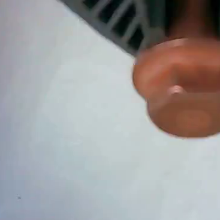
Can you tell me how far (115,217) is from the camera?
0.774 feet

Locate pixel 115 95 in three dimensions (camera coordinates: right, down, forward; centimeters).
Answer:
(0.5, -1.4, 24.8)

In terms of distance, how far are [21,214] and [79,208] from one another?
49mm

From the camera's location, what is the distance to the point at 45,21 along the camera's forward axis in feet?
0.824

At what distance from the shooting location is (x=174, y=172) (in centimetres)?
24.4

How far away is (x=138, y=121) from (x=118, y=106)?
23 mm

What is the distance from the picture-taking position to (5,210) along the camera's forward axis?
0.753 ft

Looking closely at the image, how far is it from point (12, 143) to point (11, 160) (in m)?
0.014

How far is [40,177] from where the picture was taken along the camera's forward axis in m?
0.235

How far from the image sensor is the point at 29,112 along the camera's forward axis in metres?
0.241

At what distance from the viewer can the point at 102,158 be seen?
0.792 ft

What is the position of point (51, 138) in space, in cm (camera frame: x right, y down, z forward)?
(-5.2, 2.5, 24.0)

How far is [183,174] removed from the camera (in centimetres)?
24.5

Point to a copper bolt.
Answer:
(193, 89)

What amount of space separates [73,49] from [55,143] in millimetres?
86
